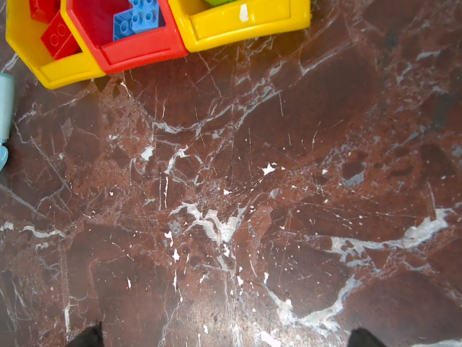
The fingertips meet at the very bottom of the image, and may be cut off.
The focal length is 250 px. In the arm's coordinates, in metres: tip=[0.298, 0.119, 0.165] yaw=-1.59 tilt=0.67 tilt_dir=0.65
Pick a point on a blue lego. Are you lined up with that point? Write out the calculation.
Blue lego: at (123, 19)
Going straight down, the gripper lands at: (296, 260)
Offset right in the picture ≈ -0.200 m
Offset up in the picture ≈ 0.260 m
Picture right, in the arm's axes = (cos(yaw), sin(yaw)) = (cos(-1.59), sin(-1.59)) = (-0.019, -1.000)
Picture up, in the arm's axes = (-sin(yaw), cos(yaw)) = (1.000, -0.019)
Move = offset right · picture right + offset up · picture up = -0.200 · (-0.019, -1.000) + 0.260 · (1.000, -0.019) = (0.264, 0.195) m
New position = tip + move = (0.298, 0.119) + (0.264, 0.195) = (0.562, 0.314) m
Distance to move = √(0.264² + 0.195²) = 0.328 m
Lined up (within 0.02 m)? 0.328 ≥ 0.02, so no
